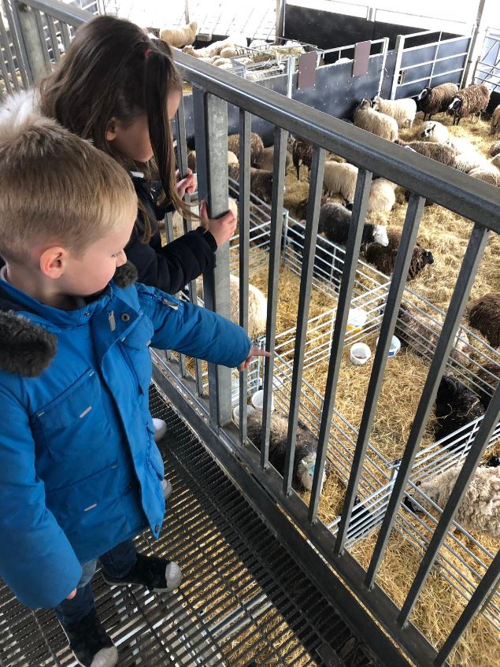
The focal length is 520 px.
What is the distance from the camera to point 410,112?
7301 mm

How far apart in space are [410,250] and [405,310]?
274 cm

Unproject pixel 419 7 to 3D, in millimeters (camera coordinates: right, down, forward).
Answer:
(4256, -8196, 13141)

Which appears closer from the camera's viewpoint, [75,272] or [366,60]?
[75,272]

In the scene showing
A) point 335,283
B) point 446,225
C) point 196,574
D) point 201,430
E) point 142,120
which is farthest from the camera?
point 446,225

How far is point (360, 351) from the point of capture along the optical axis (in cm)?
344

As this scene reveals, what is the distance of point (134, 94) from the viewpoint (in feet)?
3.79

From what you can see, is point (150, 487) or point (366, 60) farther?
point (366, 60)

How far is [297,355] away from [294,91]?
6.31 m

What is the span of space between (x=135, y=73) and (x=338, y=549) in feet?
4.28

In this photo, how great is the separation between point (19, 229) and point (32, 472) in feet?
1.45

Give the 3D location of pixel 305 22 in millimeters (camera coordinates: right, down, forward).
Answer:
(1011, -5625, 9453)

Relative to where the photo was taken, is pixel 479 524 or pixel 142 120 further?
pixel 479 524

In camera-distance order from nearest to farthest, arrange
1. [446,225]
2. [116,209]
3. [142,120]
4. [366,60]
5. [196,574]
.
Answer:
1. [116,209]
2. [142,120]
3. [196,574]
4. [446,225]
5. [366,60]

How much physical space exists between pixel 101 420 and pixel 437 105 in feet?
26.1

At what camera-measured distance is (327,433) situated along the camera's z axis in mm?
1278

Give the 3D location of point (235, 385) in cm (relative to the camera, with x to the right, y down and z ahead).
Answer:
(-8, 28, 285)

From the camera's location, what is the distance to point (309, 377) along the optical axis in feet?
11.0

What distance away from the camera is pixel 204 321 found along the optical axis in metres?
1.38

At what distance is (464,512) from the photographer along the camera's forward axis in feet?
7.41

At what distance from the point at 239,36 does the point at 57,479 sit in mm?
10226

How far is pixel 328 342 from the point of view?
339 centimetres

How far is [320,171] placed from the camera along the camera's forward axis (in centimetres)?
94
